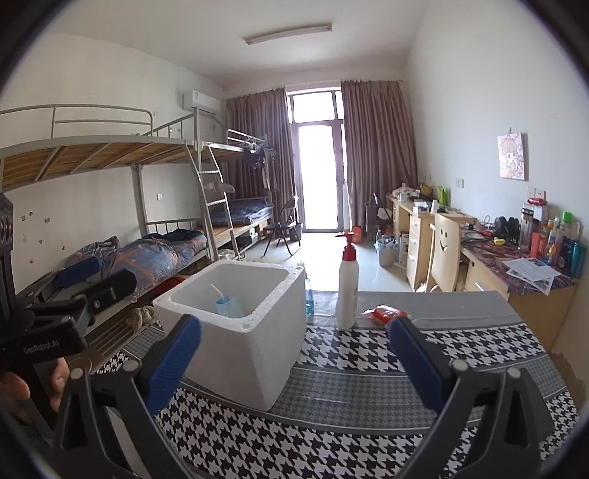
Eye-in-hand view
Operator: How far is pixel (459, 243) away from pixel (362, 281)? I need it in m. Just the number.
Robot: 1.44
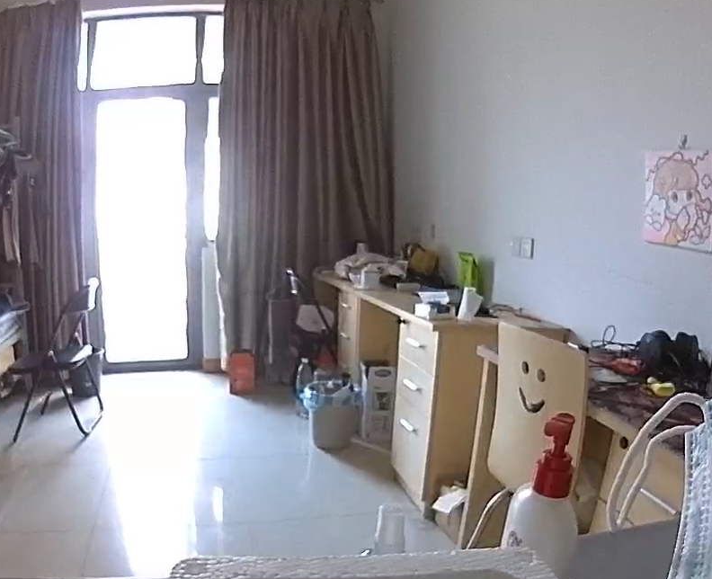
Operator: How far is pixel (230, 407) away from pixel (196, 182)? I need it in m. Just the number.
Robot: 1.60
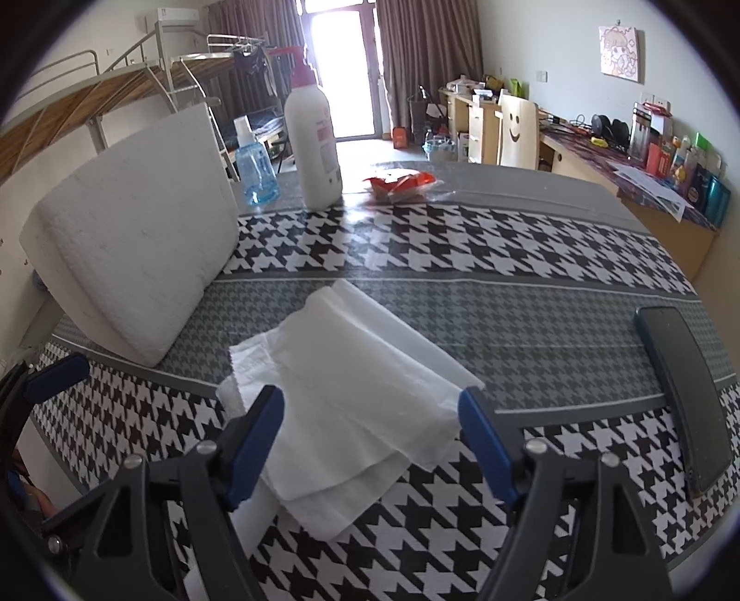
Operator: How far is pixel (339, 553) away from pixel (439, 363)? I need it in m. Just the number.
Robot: 0.11
